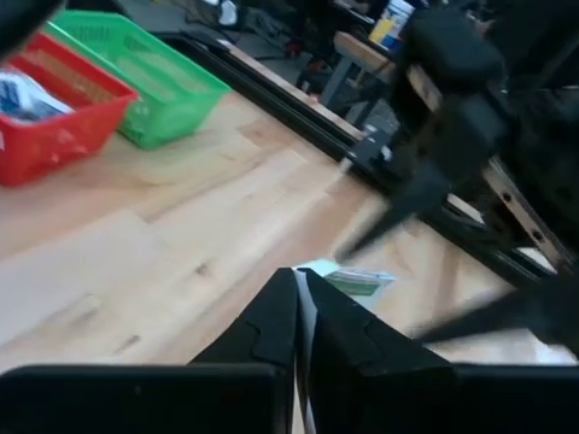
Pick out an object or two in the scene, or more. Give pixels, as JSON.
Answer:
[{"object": "strip", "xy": [345, 277]}]

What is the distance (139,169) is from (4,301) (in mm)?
160

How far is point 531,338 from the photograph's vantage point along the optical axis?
427 millimetres

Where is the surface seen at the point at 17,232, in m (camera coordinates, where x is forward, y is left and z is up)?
(0.218, 0.161, -0.009)

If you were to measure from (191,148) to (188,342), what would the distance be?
22.2 centimetres

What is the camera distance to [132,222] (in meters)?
0.270

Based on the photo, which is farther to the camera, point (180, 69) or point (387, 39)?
point (387, 39)

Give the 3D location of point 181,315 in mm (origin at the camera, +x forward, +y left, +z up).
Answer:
(232, 66, -60)

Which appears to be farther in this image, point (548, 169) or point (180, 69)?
point (180, 69)

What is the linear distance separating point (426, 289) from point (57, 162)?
34.6 cm

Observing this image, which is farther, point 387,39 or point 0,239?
point 387,39

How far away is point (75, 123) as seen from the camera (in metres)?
0.244

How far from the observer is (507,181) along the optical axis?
18.1 centimetres

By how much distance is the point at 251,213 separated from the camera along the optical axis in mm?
350

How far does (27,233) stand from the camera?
0.725 feet

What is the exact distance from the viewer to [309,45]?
12.420ft

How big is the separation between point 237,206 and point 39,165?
0.519 feet

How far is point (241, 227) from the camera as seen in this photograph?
1.078ft
